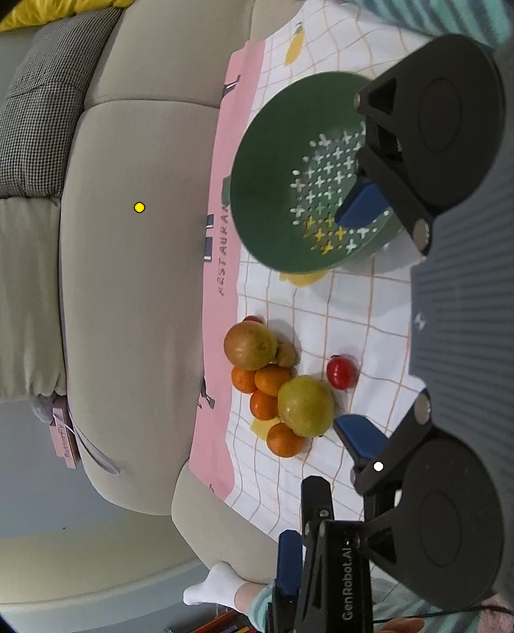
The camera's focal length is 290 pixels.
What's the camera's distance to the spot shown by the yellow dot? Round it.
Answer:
18 inches
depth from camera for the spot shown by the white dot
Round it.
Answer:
3 inches
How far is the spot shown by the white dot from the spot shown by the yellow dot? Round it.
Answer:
20 inches
